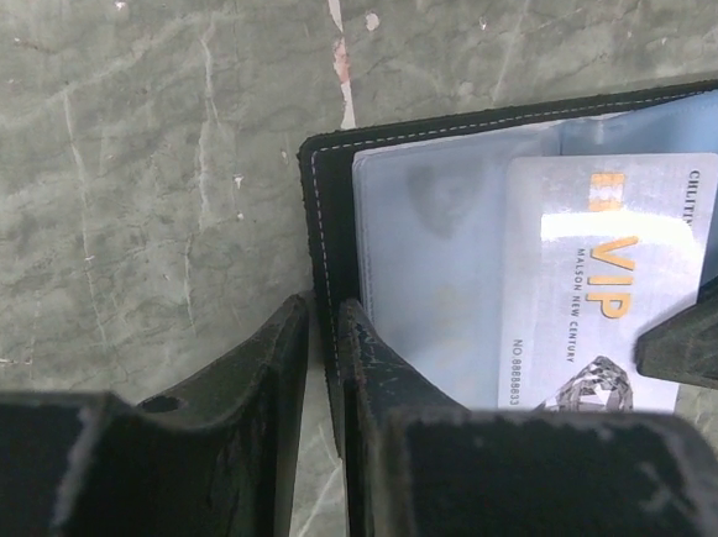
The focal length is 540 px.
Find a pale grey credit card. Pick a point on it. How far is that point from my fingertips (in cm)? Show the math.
Where the fingertips would meet: pixel (322, 306), depth: about 14.9 cm
Pale grey credit card: pixel (609, 215), depth: about 14.8 cm
Forward = object depth - fingertip depth = 14.8 - 14.9 = -0.1 cm
Right of the fingertips: about 8.0 cm
Down from the fingertips: about -2.5 cm
Straight-line distance = sqrt(forward^2 + right^2 + down^2) = sqrt((-0.1)^2 + 8.0^2 + (-2.5)^2) = 8.4 cm
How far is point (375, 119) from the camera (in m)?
0.14
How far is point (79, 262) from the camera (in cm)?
13.3
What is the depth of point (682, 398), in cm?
20.9
